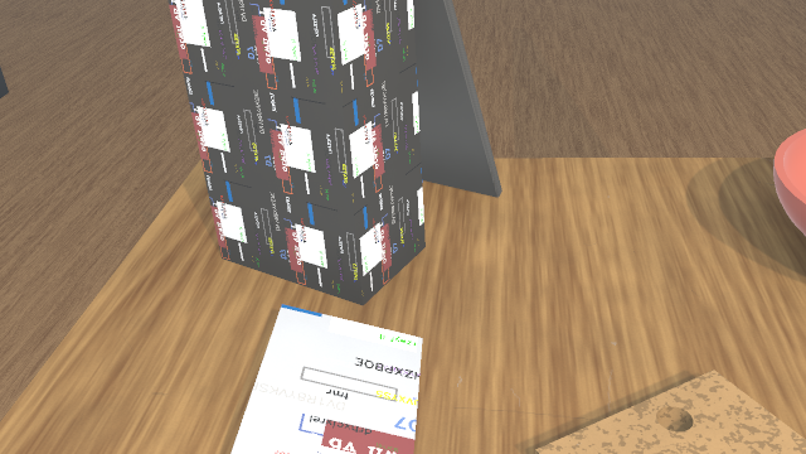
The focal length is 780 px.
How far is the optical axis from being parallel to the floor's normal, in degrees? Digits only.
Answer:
60
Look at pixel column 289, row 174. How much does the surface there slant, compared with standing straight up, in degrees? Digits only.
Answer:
0
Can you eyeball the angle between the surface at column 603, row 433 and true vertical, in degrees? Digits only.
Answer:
90
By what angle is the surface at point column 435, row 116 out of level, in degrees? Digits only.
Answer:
66
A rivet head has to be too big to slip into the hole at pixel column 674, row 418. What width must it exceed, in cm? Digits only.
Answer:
1.3
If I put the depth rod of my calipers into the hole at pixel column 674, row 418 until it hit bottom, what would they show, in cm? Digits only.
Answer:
0.8
